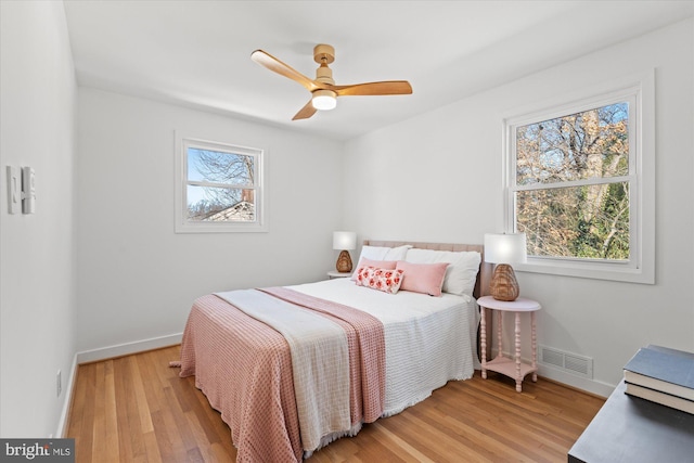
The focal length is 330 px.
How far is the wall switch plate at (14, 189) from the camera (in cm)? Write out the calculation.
Opposite edges: (13, 166), (13, 214)
Real size ≈ 14.2 cm
Size in the image = 214 - 166 = 48 px
Depth = focal length * real size / size in the image = 330 * 14.2 / 48 = 97.6 cm
